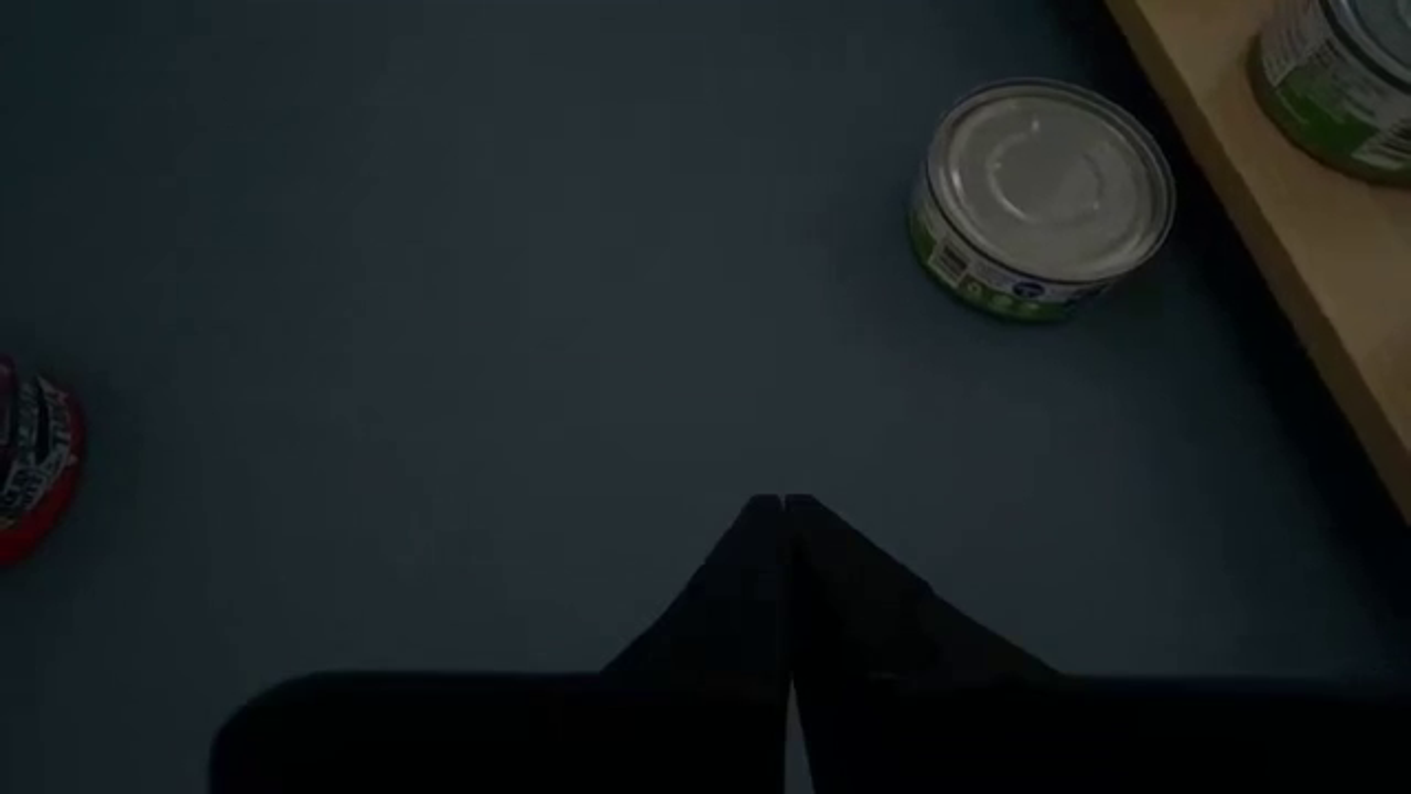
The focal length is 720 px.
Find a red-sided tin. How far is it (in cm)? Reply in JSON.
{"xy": [40, 422], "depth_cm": 22.3}
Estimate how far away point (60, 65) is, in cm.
30.2
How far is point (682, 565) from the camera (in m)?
0.228
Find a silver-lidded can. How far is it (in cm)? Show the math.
Pixel: (1046, 188)
Edge pixels: (932, 148), (1149, 256)
Apparent size = √((1149 − 932)² + (256 − 148)²) = 242 px
Actual size ≈ 8.0 cm
Depth = focal length × actual size / apparent size = 720 × 8.0 / 242 = 23.8 cm
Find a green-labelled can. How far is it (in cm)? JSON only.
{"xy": [1330, 54], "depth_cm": 22.1}
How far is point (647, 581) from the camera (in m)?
0.227
